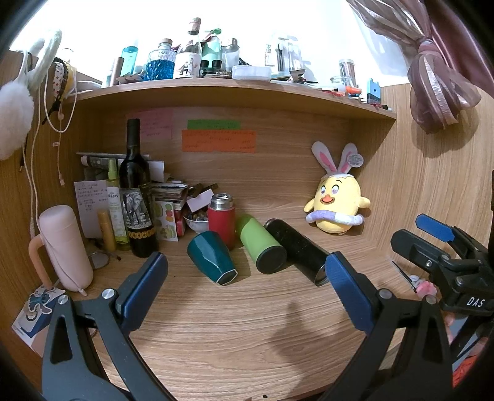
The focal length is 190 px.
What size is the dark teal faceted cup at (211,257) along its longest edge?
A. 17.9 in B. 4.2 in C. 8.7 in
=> B
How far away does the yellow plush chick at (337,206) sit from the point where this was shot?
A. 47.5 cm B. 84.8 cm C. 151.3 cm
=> A
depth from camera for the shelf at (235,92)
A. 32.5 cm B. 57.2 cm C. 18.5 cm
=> A
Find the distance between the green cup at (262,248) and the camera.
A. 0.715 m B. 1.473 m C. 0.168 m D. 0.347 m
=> D
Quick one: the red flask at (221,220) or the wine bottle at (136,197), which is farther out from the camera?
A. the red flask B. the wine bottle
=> A
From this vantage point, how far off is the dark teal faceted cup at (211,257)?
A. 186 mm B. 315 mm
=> B
